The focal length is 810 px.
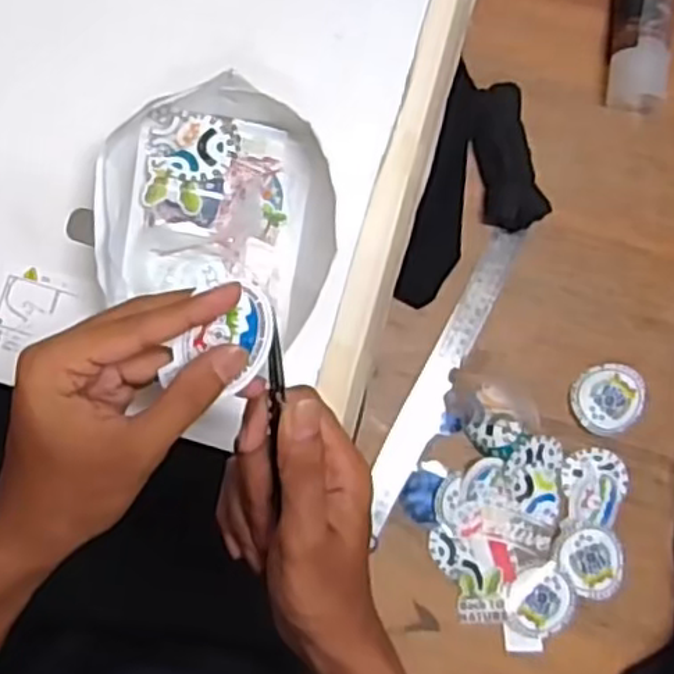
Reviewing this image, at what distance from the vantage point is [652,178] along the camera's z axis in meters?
0.79

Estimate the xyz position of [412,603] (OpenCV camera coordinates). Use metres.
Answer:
(0.058, 0.225, 0.717)

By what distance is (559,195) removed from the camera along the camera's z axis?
0.77 meters

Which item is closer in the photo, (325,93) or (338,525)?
(338,525)

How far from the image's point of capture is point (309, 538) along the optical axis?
374 mm

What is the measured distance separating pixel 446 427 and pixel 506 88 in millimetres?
306

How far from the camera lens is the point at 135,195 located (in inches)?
20.96

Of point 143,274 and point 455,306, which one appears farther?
point 455,306

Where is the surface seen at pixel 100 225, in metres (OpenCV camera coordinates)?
(-0.149, -0.070, 0.491)

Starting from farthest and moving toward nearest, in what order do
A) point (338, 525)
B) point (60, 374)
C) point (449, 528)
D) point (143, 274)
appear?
point (449, 528), point (143, 274), point (338, 525), point (60, 374)

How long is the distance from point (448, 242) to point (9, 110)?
0.40 meters

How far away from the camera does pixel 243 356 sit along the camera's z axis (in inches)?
14.39

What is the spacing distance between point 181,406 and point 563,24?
0.61 meters

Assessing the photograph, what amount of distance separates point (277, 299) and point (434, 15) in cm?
23.4

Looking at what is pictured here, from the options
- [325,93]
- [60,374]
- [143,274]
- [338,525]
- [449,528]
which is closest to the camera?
[60,374]

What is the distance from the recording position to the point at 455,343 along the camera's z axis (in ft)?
2.45

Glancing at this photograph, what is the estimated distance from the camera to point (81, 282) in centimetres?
53.6

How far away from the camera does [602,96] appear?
78.4cm

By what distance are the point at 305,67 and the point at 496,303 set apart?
29.2 cm

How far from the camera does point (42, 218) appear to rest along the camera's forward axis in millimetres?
538

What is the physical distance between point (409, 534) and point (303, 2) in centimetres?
44.2

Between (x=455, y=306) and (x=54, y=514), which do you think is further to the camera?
(x=455, y=306)

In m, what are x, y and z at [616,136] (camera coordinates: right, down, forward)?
(0.247, -0.183, 0.785)
